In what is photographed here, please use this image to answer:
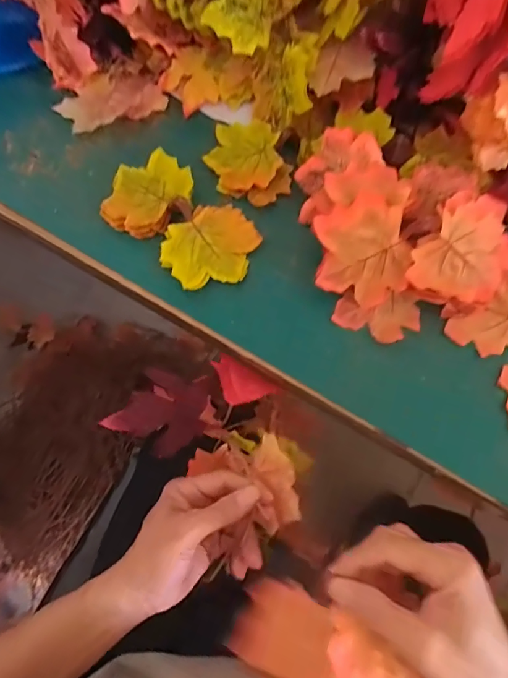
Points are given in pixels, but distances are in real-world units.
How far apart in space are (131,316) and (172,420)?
2.768 ft

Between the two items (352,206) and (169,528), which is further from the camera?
(352,206)

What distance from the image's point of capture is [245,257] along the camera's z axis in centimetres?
42.0

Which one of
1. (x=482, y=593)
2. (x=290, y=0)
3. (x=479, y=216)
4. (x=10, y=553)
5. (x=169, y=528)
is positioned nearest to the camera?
(x=482, y=593)

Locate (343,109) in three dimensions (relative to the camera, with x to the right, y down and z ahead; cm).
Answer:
(9.7, -24.6, 45.0)

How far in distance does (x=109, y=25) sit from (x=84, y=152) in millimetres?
146

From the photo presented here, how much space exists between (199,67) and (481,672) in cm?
60.5

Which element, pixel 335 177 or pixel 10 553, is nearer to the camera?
pixel 335 177

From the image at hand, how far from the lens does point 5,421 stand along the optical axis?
39.77 inches

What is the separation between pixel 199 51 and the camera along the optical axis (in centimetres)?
49.2

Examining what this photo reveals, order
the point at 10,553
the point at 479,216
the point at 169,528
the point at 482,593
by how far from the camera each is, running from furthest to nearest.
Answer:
the point at 10,553 > the point at 479,216 > the point at 169,528 > the point at 482,593

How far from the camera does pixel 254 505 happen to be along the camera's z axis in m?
0.331

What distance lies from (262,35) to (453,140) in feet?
0.726

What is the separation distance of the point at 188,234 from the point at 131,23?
254 mm

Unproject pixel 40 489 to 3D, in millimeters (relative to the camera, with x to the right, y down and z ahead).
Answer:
(-440, 310, 864)

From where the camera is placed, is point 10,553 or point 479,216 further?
point 10,553

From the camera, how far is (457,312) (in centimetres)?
39.0

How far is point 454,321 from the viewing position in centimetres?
39.4

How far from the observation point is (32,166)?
45.4 cm

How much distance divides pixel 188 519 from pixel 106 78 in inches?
19.83

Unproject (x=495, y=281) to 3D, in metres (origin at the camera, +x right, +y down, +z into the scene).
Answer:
(0.214, -0.051, 0.373)

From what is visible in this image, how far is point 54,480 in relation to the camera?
2.857 feet

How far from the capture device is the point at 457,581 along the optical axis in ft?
0.829
